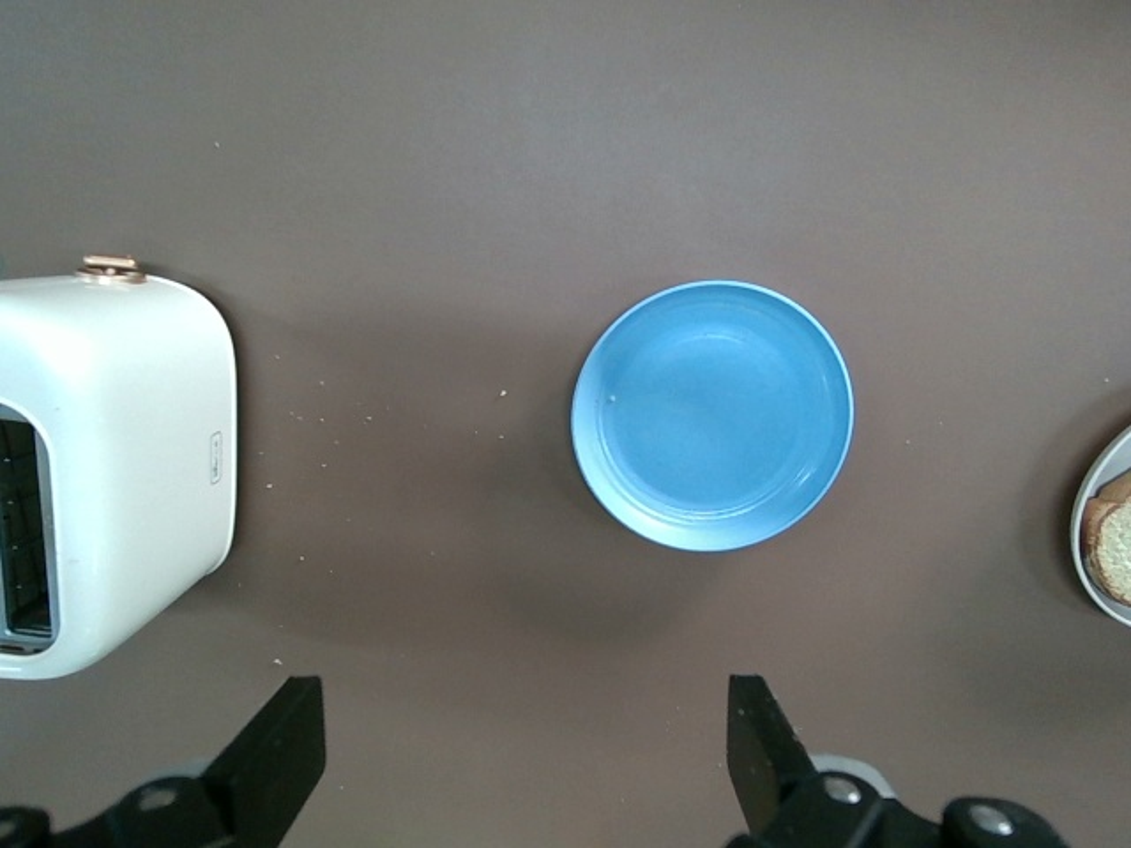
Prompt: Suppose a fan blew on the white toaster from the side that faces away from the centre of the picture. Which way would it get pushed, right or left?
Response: right

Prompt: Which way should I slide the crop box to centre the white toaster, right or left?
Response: left

